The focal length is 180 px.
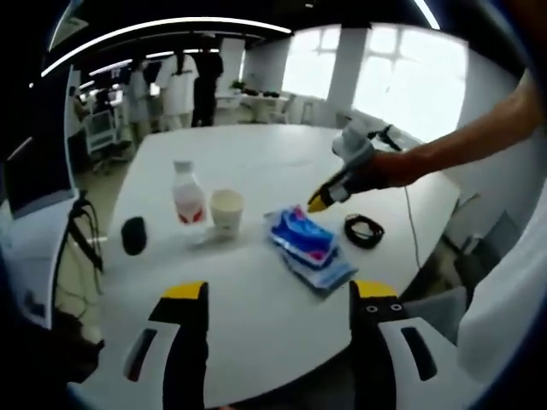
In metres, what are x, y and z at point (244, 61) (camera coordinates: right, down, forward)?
(-1.294, -5.272, 5.072)

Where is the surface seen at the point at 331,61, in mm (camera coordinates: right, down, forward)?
(1045, -2885, 2681)

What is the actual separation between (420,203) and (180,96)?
7.304 ft

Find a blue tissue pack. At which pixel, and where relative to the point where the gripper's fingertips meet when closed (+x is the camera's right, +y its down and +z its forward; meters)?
(308,248), offset (0.060, 0.036, 0.228)

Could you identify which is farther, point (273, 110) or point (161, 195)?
point (273, 110)

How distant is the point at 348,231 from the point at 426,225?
39.7 cm

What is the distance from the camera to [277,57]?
12.842 ft

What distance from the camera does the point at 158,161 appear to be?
579mm

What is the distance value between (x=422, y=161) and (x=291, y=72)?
482.8 cm

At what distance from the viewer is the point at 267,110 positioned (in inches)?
132.80

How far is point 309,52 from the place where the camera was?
3031 millimetres

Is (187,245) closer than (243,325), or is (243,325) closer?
(243,325)

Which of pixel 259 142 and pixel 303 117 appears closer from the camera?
pixel 259 142

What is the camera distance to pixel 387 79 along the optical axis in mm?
1913

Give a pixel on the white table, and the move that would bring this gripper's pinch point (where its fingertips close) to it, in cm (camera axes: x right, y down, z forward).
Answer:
[255, 155], offset (-9.2, -25.5, 59.8)

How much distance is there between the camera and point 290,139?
3.154ft

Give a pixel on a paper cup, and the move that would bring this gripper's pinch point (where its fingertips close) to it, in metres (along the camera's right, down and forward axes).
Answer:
[226, 211], offset (-0.091, -0.039, 0.186)

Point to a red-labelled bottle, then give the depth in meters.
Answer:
(189, 195), 0.265 meters

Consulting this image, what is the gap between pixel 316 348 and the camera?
0.211 meters

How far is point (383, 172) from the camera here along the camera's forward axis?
0.284 meters

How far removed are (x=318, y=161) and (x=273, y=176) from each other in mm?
275

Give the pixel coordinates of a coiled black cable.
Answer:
(363, 231)
